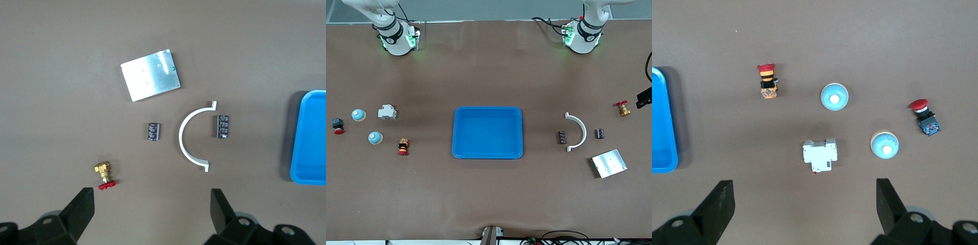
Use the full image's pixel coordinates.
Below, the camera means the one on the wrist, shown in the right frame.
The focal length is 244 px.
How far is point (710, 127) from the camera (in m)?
0.61
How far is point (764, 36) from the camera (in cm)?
56.2
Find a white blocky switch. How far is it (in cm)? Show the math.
Position in the image: (820, 156)
Edge pixels: (803, 157), (837, 154)
Size in the image = √((837 - 803)² + (157 - 154)²) = 34 px
Physical size ≈ 7.9 cm
Depth = focal length · physical size / size in the image = 244 · 7.9 / 34 = 56.7 cm
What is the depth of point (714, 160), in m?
0.62
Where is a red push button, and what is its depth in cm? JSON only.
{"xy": [925, 115], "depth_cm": 53.7}
